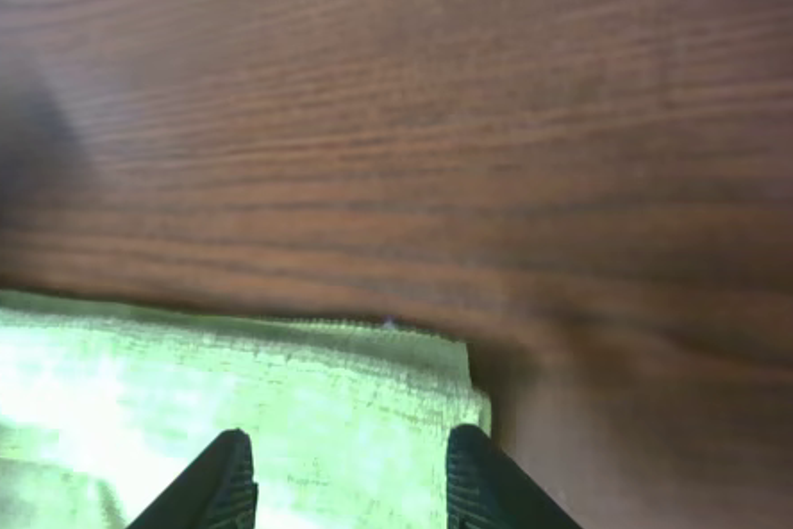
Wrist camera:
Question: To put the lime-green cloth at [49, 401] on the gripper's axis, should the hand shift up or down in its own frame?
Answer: Down.

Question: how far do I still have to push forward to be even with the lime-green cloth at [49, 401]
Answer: 4.5 in.

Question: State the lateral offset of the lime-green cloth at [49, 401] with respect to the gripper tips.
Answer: 4.6 in left.

